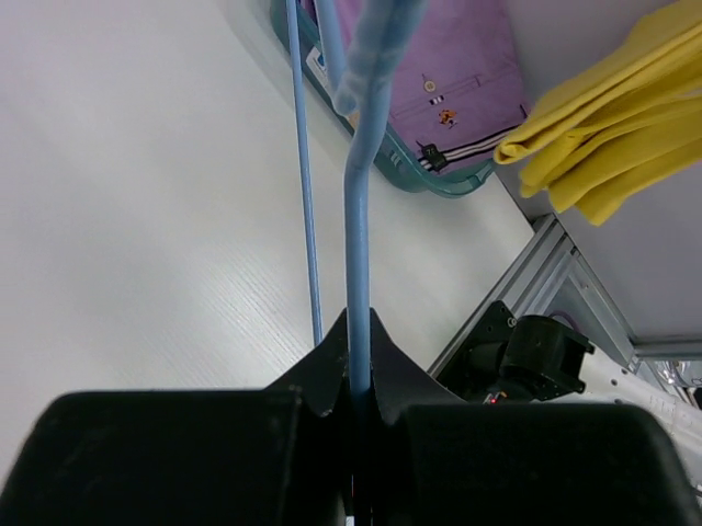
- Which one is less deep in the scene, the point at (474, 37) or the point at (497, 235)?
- The point at (474, 37)
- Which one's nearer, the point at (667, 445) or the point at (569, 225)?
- The point at (667, 445)
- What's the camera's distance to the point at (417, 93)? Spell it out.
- Fifty-five centimetres
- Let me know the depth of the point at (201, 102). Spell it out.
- Forty-six centimetres
